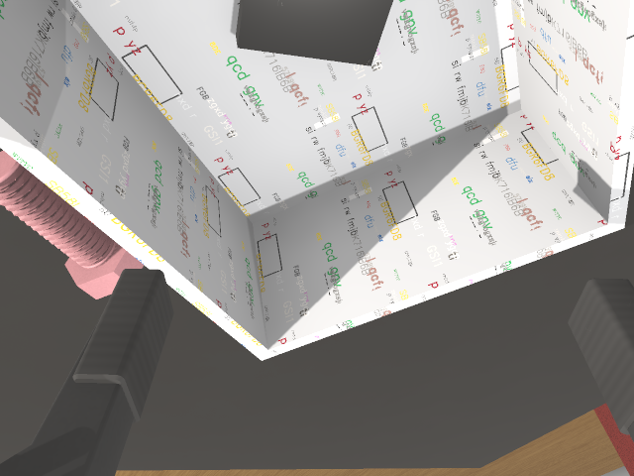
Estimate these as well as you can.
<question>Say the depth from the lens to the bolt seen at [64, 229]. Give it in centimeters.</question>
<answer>20.0 cm</answer>
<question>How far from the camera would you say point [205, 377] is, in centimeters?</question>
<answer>36.1 cm</answer>
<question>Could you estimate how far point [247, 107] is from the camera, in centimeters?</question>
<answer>19.5 cm</answer>
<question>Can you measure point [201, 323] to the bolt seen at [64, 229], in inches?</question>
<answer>5.0 in</answer>
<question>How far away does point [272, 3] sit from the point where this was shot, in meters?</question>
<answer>0.158 m</answer>
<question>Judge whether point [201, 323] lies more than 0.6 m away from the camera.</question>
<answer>Nope</answer>
